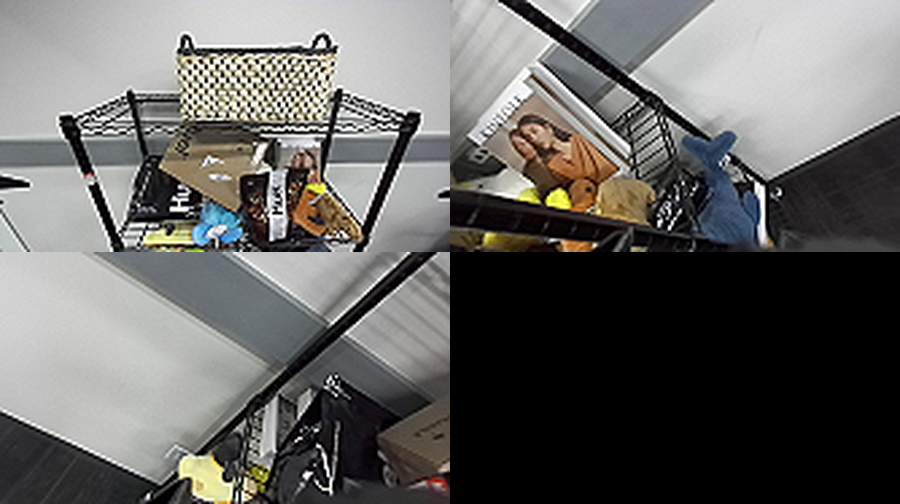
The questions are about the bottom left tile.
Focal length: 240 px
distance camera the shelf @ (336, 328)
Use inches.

16.9 inches

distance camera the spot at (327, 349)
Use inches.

19.5 inches

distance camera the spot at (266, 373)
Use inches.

24.2 inches

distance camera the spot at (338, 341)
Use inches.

18.9 inches

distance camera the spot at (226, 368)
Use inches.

24.8 inches

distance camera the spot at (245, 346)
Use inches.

22.9 inches

